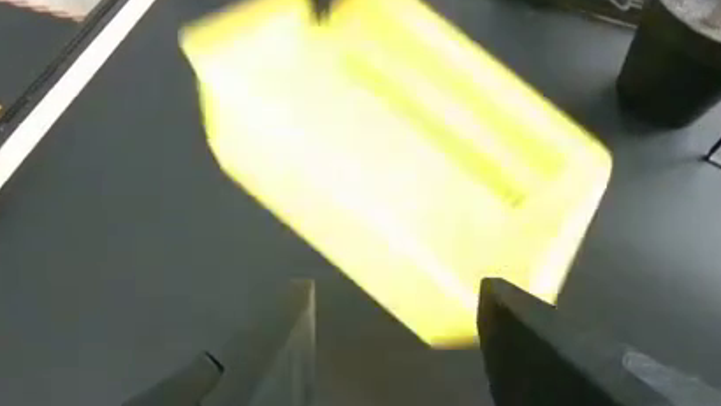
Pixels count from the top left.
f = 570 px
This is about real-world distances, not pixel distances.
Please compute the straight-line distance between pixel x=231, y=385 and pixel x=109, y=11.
50.6 cm.
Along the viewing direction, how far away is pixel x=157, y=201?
38.3 cm.
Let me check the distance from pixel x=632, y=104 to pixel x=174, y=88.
41.2 cm.
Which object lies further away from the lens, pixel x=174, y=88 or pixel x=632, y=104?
Pixel x=632, y=104.
